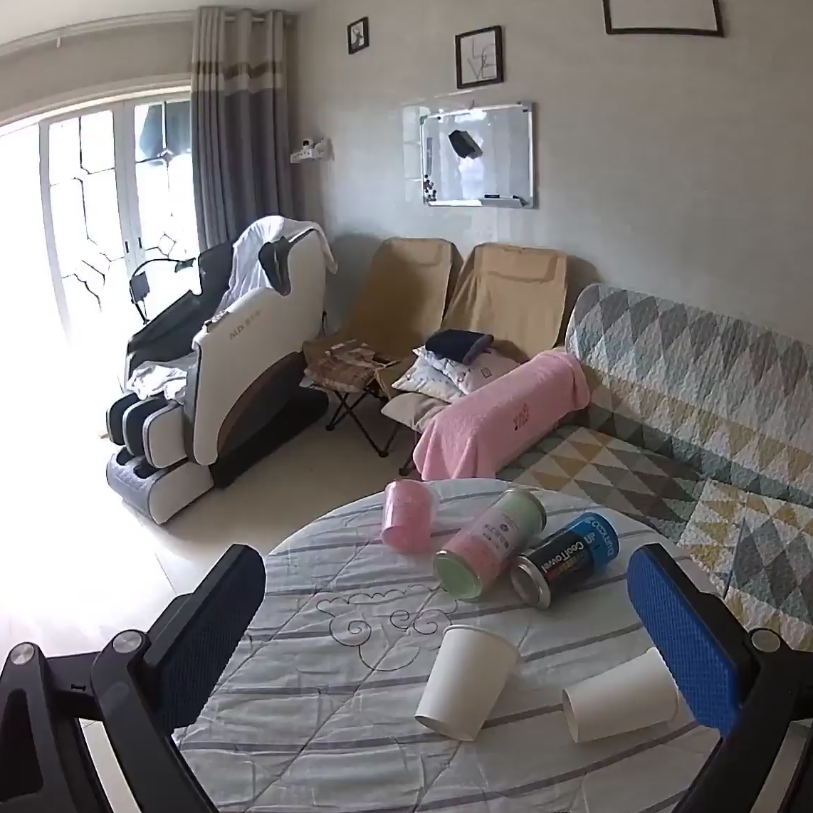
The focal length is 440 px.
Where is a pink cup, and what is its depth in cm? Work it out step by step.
Pixel: (408, 514)
Endpoints: (404, 554), (411, 480)
Apparent size = √((411 − 404)² + (554 − 480)²) = 74 px
Actual size ≈ 8.6 cm
Distance = focal length × actual size ÷ apparent size = 440 × 8.6 ÷ 74 = 51.1 cm
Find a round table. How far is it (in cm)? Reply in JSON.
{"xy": [325, 749], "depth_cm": 28.1}
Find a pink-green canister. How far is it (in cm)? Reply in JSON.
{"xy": [489, 554], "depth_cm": 41.9}
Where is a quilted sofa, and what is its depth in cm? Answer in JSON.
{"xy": [772, 450], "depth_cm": 99.5}
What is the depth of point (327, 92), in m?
1.913
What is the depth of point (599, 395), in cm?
134.0
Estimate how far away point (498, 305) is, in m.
1.675
